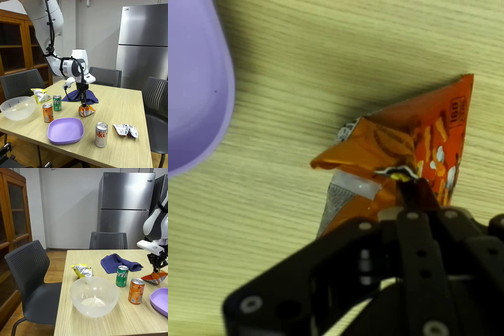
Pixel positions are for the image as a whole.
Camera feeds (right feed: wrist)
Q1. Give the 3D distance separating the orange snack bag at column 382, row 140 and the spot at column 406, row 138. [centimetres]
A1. 1.1 cm.

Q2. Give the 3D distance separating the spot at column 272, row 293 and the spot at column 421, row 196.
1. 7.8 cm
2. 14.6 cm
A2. 1

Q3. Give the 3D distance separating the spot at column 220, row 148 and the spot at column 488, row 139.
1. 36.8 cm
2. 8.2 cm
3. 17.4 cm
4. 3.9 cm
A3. 3

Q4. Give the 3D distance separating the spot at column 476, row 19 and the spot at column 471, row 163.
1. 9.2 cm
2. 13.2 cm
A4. 1

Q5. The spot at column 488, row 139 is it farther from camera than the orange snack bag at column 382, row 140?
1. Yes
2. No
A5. 1

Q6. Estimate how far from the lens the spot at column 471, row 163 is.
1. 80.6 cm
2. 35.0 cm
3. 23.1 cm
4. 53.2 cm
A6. 3

